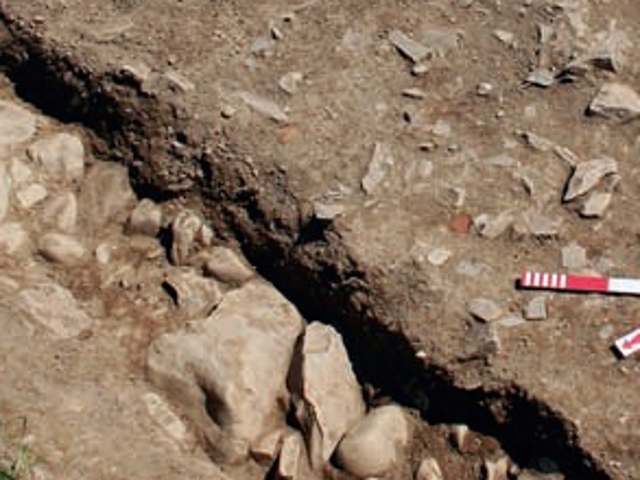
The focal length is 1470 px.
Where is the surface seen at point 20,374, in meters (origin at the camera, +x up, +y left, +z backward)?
(-0.27, 0.60, -3.11)

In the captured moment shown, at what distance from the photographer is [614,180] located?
3.30 metres

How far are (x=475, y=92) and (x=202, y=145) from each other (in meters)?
0.66

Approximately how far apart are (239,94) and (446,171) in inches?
21.6

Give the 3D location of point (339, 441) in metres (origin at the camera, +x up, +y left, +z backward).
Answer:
(-0.42, -0.04, -3.14)

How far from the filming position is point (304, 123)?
3.47 m

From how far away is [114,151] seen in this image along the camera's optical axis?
366 cm

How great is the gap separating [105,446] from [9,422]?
7.5 inches

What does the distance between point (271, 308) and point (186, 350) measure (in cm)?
22

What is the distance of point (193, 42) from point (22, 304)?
769 mm

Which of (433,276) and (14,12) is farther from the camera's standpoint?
(14,12)

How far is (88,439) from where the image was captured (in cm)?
301

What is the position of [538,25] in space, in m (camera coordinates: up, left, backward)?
(0.54, -0.54, -3.62)

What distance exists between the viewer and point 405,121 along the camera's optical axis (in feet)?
11.3

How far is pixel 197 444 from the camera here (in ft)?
10.4

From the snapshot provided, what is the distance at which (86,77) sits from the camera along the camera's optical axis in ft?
12.1

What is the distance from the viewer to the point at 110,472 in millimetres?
2950

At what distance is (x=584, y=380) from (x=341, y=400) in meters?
0.52

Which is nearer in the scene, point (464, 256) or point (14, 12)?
point (464, 256)

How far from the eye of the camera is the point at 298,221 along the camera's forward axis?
10.9 feet
